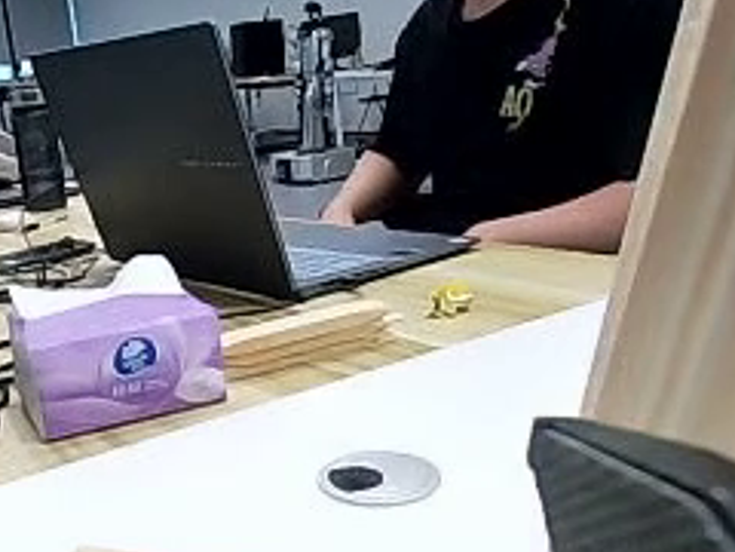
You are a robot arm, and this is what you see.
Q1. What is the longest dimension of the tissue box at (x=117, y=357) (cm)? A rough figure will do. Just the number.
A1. 13

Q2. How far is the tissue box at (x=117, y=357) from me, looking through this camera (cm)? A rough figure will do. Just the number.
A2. 57

